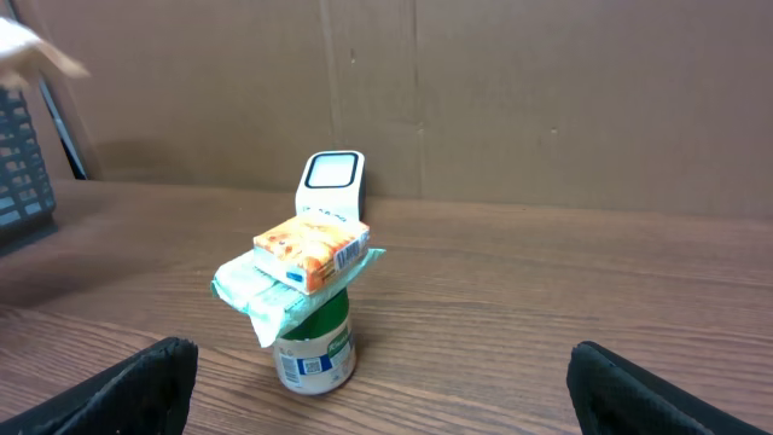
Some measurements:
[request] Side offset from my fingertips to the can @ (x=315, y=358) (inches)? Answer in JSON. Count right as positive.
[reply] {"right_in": -2.0}
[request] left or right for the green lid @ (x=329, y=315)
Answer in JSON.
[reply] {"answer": "left"}
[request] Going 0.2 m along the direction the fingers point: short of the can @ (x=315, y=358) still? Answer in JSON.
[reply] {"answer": false}
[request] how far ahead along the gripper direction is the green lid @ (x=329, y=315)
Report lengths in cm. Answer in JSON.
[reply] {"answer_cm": 16.0}
